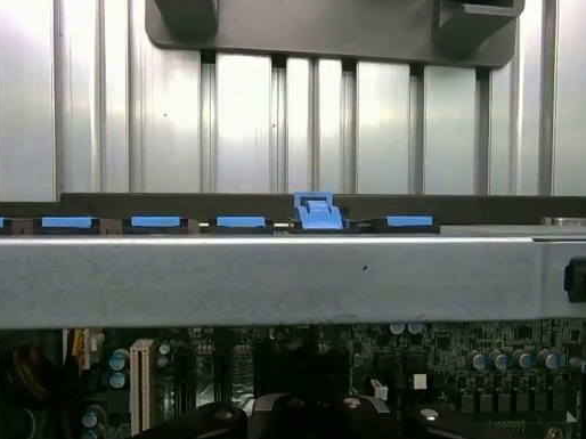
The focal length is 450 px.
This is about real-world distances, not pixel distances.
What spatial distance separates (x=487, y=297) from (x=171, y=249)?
62 mm

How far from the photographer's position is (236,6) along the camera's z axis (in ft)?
0.814

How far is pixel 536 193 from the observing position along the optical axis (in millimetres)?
266

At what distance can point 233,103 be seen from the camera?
25.3 centimetres

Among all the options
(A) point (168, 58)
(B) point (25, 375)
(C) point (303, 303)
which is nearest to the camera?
(C) point (303, 303)

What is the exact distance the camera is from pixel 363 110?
25.9 cm

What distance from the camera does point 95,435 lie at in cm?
22.3

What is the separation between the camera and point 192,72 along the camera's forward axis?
252 millimetres

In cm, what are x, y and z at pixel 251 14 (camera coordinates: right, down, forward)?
(-2.3, -11.3, 24.9)

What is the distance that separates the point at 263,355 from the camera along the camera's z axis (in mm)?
234

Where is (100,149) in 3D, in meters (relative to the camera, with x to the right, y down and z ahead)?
(-0.106, -0.038, 0.247)

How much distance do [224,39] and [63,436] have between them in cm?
22.3

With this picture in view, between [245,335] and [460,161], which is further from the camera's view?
[460,161]

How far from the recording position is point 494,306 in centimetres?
8.9

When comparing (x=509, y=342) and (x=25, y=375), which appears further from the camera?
(x=509, y=342)

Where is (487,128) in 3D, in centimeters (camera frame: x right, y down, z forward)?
(11.4, -5.3, 26.5)

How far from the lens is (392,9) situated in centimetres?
25.5

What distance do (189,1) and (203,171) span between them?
0.281ft

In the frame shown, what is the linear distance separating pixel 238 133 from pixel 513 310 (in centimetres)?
19.2

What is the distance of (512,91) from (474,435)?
9.04 inches

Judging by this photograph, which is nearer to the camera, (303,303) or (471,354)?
(303,303)

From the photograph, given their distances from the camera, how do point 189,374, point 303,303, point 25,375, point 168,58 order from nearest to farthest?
point 303,303 < point 25,375 < point 189,374 < point 168,58

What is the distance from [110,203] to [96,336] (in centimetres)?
6.8
